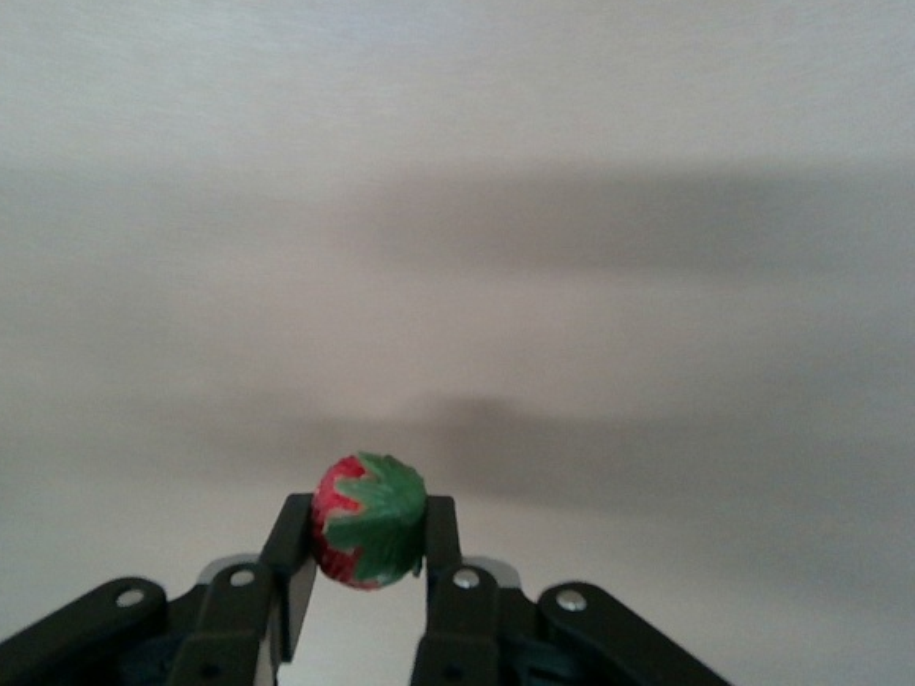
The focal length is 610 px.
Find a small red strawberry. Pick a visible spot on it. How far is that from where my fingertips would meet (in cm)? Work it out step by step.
Where the fingertips would meet: at (373, 531), depth ≈ 16.4 cm
Small red strawberry: at (369, 503), depth ≈ 14.5 cm
Ahead = object depth − fingertip depth = 14.5 − 16.4 = -1.9 cm
Right of the fingertips ≈ 0.0 cm
Down from the fingertips ≈ -1.4 cm
Distance = √(ahead² + right² + down²) = √((-1.9)² + 0.0² + (-1.4)²) = 2.4 cm
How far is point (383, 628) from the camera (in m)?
0.244
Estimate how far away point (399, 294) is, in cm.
19.9
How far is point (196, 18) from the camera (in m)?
0.179
